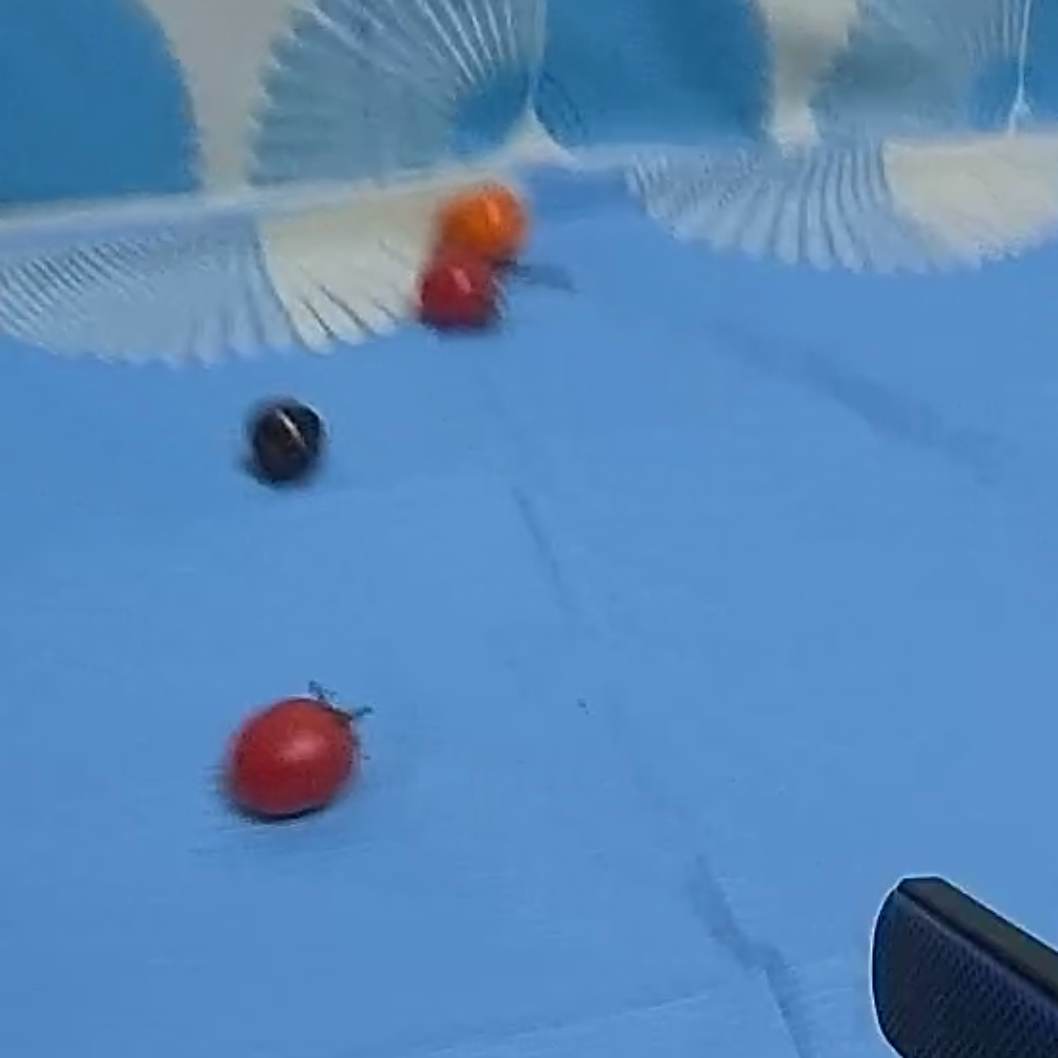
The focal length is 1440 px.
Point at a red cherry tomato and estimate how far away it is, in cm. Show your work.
Position in the image: (291, 762)
Opposite edges: (230, 757), (356, 757)
Size in the image = 356 - 230 = 126 px
Real size: about 3.4 cm
Distance = focal length * real size / size in the image = 1440 * 3.4 / 126 = 38.9 cm
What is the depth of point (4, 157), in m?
0.649
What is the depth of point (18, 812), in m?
0.383
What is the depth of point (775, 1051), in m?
0.306
